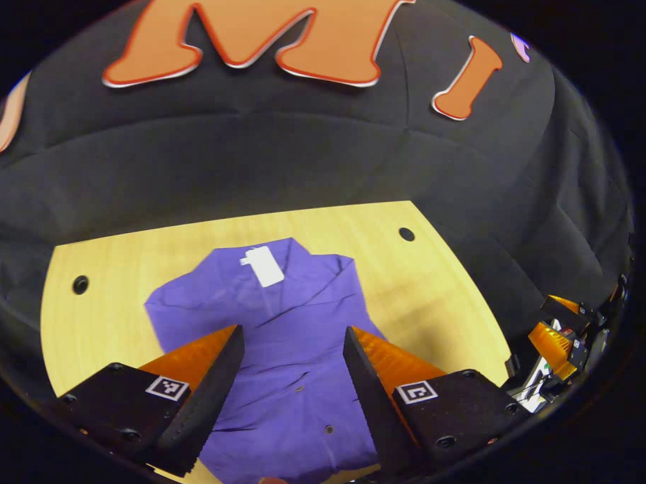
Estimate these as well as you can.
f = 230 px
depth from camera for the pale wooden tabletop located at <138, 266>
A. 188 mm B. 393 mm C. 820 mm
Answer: B
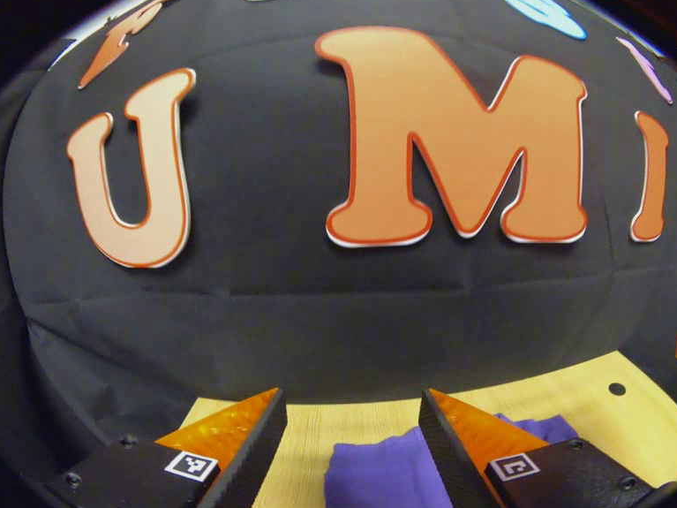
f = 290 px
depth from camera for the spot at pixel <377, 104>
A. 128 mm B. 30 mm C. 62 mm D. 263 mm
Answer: D
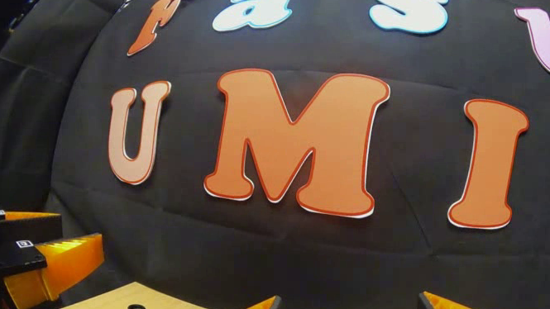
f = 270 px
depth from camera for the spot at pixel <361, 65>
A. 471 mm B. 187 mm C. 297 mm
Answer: A
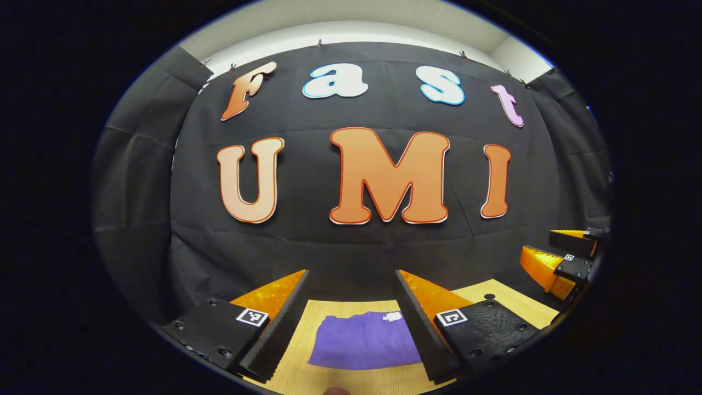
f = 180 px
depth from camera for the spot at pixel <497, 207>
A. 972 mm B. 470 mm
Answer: B
